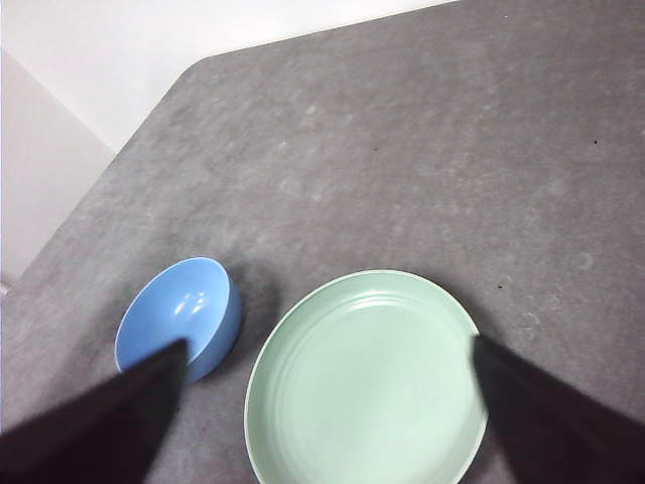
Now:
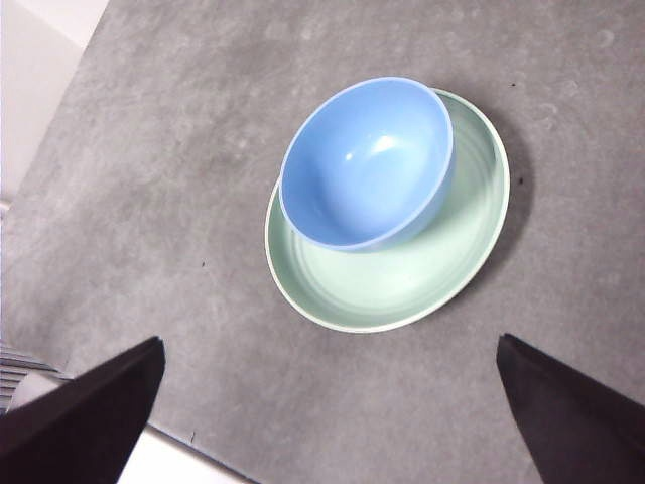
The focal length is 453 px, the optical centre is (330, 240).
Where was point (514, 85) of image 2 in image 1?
[500, 287]
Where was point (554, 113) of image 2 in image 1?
[537, 324]
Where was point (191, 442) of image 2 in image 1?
out of view
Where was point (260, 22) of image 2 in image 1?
[276, 175]
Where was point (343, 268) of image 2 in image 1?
[319, 446]
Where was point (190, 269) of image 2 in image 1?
hidden
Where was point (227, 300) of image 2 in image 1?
[195, 457]
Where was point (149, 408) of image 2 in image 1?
on the gripper
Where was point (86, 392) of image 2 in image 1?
on the gripper
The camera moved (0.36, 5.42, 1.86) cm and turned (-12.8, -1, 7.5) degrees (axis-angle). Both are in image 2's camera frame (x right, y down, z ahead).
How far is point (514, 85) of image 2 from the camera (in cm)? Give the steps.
Match in image 1: (500, 287)
Lens distortion: small
Without the rotation = (500, 287) rotated by (12.8, 1, -7.5) degrees = (508, 162)
Disparity in y = 162 - 85 = 77 px
Pixels from centre = 162 - 240 = -78 px
Depth = (focal length × move down - pixels from centre × move ahead) / disparity = (453 × 5.42 - (-78) × 1.86) / 77 = (2455.26 - (-145.08)) / 77 = 2600.34 / 77 = 33.8 cm
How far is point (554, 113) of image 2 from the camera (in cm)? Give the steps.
Match in image 1: (537, 324)
Lens distortion: small
Without the rotation = (537, 324) rotated by (12.8, 1, -7.5) degrees = (547, 194)
Disparity in y = 194 - 113 = 81 px
Pixels from centre = 194 - 240 = -46 px
Depth = (focal length × move down - pixels from centre × move ahead) / disparity = (453 × 5.42 - (-46) × 1.86) / 81 = (2455.26 - (-85.56)) / 81 = 2540.82 / 81 = 31.4 cm
